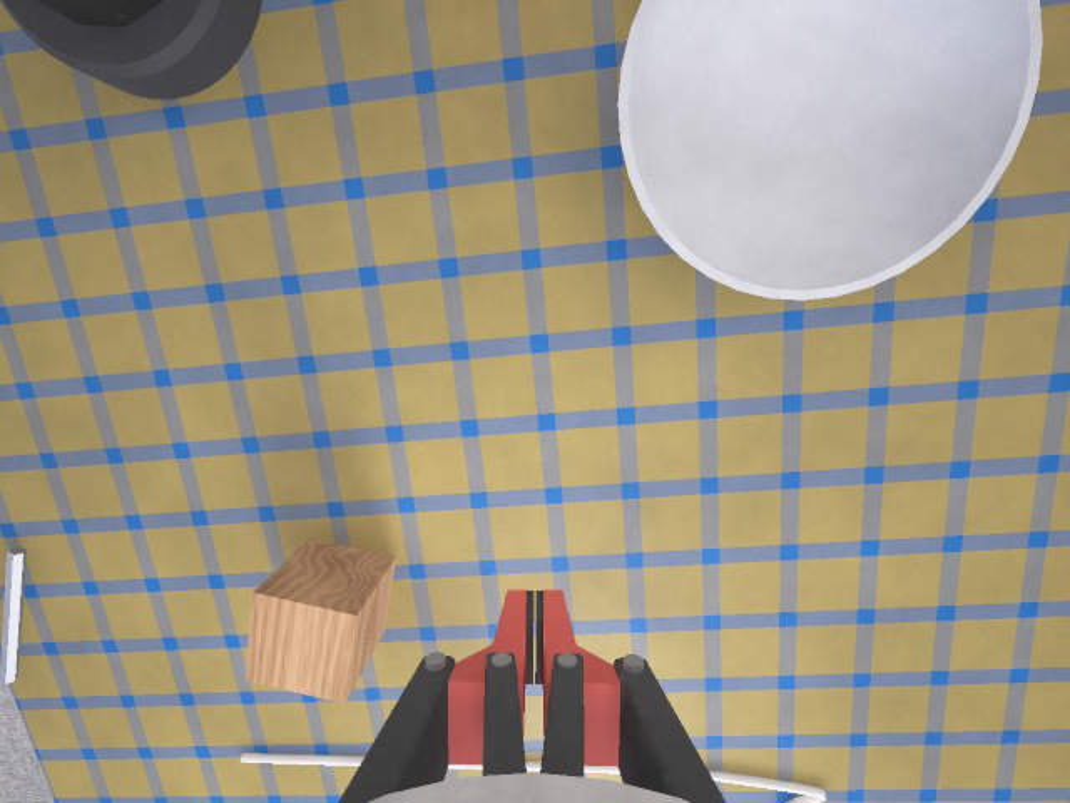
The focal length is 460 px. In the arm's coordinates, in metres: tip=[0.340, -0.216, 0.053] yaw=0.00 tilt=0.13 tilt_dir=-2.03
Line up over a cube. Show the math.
Cube: at (320, 619)
Where the gripper would land: (543, 524)
Gap right in the image ~ -0.083 m
Gap up in the image ~ -0.021 m
Image right, in the arm's axes = (cos(yaw), sin(yaw)) = (cos(0.00), sin(0.00)) = (1.000, 0.000)
Image up, in the arm's axes = (-sin(yaw), cos(yaw)) = (0.000, 1.000)
Move = gap right * image right + gap up * image up = -0.083 * (1.000, 0.000) + (-0.021) * (0.000, 1.000) = (-0.083, -0.021) m
New position = tip + move = (0.340, -0.216) + (-0.083, -0.021) = (0.257, -0.237) m
Distance to move = sqrt((-0.083)**2 + (-0.021)**2) = 0.086 m
Lined up to begin with (within 0.02 m)? 0.086 >= 0.02, so no
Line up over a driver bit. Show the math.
Driver bit: at (12, 614)
Where the gripper would land: (543, 524)
Gap right in the image ~ -0.262 m
Gap up in the image ~ -0.055 m
Image right, in the arm's axes = (cos(yaw), sin(yaw)) = (cos(0.00), sin(0.00)) = (1.000, 0.000)
Image up, in the arm's axes = (-sin(yaw), cos(yaw)) = (0.000, 1.000)
Move = gap right * image right + gap up * image up = -0.262 * (1.000, 0.000) + (-0.055) * (0.000, 1.000) = (-0.262, -0.055) m
New position = tip + move = (0.340, -0.216) + (-0.262, -0.055) = (0.078, -0.271) m
Distance to move = sqrt((-0.262)**2 + (-0.055)**2) = 0.268 m
Lined up to begin with (within 0.02 m)? 0.268 >= 0.02, so no
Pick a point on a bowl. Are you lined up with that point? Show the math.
Bowl: at (821, 131)
Where the gripper would land: (543, 524)
Gap right in the image ~ 0.096 m
Gap up in the image ~ 0.156 m
Image right, in the arm's axes = (cos(yaw), sin(yaw)) = (cos(0.00), sin(0.00)) = (1.000, 0.000)
Image up, in the arm's axes = (-sin(yaw), cos(yaw)) = (0.000, 1.000)
Move = gap right * image right + gap up * image up = 0.096 * (1.000, 0.000) + 0.156 * (0.000, 1.000) = (0.096, 0.156) m
New position = tip + move = (0.340, -0.216) + (0.096, 0.156) = (0.436, -0.060) m
Distance to move = sqrt(0.096**2 + 0.156**2) = 0.183 m
Lined up (within 0.02 m)? 0.183 >= 0.02, so no
